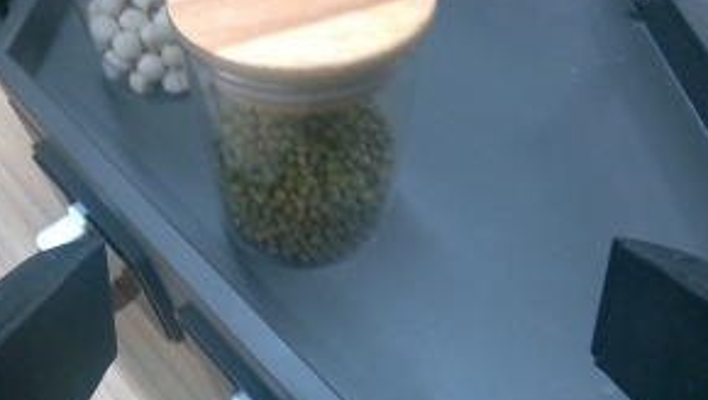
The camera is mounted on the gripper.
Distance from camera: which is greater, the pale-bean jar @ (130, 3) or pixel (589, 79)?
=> pixel (589, 79)
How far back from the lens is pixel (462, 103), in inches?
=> roughly 9.1 inches
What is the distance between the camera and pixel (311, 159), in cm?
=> roughly 13.9 centimeters
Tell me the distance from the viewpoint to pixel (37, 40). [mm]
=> roughly 235 millimeters
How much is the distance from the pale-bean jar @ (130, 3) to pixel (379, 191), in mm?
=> roughly 120 millimeters
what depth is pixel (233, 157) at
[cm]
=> roughly 14.7 centimeters
